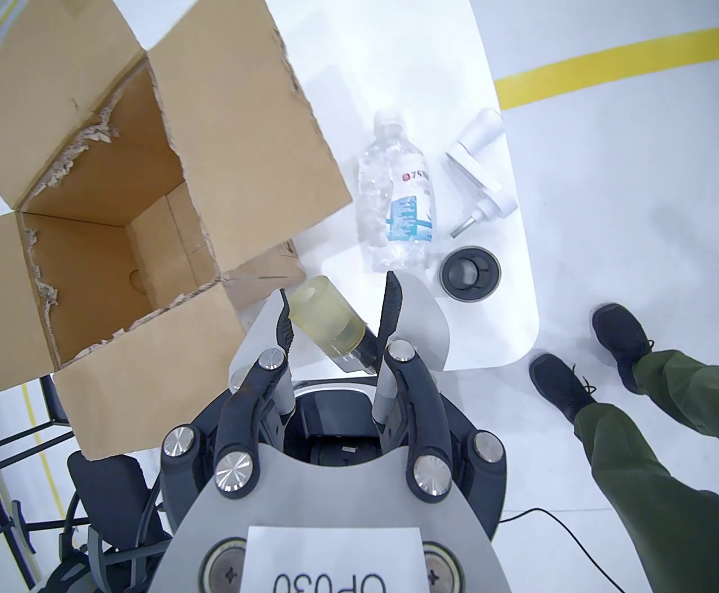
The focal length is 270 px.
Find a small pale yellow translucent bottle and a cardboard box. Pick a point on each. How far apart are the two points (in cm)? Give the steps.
Small pale yellow translucent bottle: pixel (321, 311), depth ≈ 11.3 cm
Cardboard box: pixel (160, 179), depth ≈ 39.3 cm
Difference in the image plane ≈ 31.7 cm
Depth difference = 39.3 − 11.3 = 28.0 cm
Distance = √(difference in the image plane² + depth difference²) = √(31.7² + 28.0²) = 42.3 cm
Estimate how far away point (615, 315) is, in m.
0.71
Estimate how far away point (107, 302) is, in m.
0.40
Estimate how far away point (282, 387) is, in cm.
8.6
